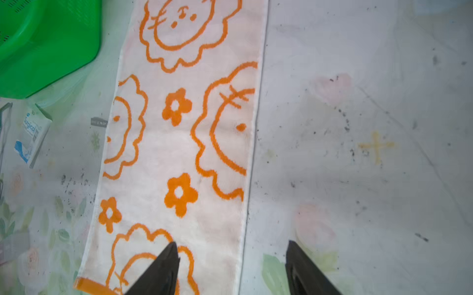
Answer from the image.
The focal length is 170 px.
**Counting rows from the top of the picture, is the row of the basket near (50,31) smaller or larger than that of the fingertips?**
smaller

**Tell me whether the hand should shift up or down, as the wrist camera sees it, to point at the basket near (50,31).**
up

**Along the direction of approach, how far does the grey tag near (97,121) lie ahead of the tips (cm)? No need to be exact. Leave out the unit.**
23

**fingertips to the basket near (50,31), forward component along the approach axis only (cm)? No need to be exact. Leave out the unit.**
25

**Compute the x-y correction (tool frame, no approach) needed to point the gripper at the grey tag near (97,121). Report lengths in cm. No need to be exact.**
24 left, 1 up

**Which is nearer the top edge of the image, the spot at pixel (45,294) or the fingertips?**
the fingertips

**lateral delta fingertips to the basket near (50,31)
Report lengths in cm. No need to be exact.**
27 left

